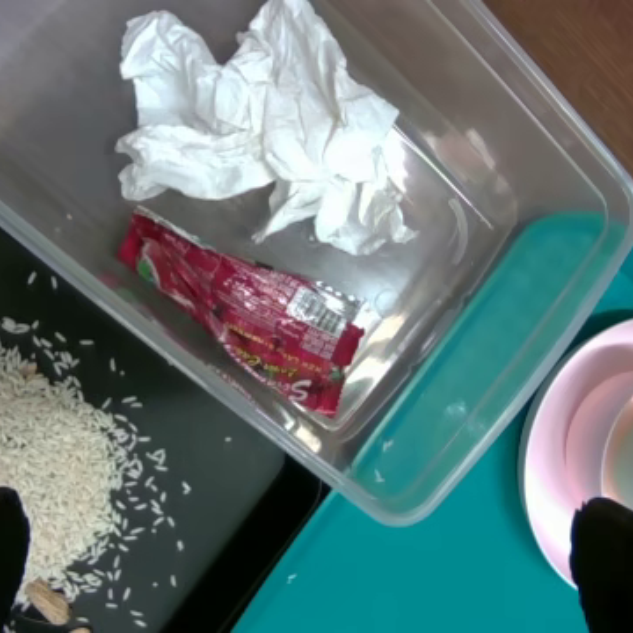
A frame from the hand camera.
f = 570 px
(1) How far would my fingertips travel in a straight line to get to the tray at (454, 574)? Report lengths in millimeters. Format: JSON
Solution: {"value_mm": 305}
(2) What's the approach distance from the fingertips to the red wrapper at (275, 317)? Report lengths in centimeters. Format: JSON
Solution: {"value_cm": 20.3}
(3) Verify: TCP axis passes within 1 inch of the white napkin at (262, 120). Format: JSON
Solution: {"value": false}
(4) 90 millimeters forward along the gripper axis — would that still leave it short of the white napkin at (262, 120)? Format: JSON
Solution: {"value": true}
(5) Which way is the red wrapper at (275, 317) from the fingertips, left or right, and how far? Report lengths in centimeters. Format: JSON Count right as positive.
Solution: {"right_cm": -1.5}
